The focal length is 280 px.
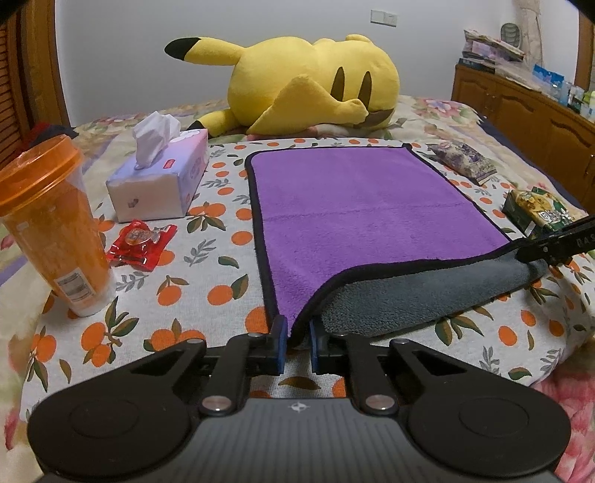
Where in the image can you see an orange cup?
(48, 223)

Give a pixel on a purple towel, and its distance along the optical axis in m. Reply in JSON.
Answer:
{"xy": [356, 201], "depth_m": 0.313}

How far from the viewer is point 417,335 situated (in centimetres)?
18.6

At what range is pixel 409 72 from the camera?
1.412m

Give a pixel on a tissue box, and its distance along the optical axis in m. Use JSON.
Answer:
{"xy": [159, 179], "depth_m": 0.252}

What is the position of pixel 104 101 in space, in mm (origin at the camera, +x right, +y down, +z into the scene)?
(-1196, -957, 1165)

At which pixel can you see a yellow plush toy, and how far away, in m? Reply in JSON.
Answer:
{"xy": [309, 85], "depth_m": 0.413}

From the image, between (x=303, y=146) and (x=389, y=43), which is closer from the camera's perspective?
(x=303, y=146)

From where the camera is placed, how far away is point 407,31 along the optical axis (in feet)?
3.948

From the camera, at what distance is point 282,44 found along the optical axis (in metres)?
0.455

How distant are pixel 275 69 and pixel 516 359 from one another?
1.898 feet

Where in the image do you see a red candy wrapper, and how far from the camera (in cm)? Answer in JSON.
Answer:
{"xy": [140, 241], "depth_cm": 23.7}

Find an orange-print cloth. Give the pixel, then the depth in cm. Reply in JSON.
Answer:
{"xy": [208, 281], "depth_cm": 22.0}

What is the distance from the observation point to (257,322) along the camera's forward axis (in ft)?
0.636

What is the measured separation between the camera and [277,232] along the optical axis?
0.264 metres

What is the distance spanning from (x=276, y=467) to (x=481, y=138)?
37.58 inches

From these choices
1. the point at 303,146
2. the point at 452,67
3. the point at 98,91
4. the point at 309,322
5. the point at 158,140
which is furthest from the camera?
the point at 452,67

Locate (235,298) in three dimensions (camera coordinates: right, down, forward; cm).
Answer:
(-5.0, 3.1, 20.9)

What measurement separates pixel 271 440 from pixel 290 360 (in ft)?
0.420

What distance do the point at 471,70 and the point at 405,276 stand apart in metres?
1.945

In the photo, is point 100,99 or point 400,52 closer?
point 100,99

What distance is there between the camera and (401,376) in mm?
78

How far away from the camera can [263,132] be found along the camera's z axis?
20.10 inches
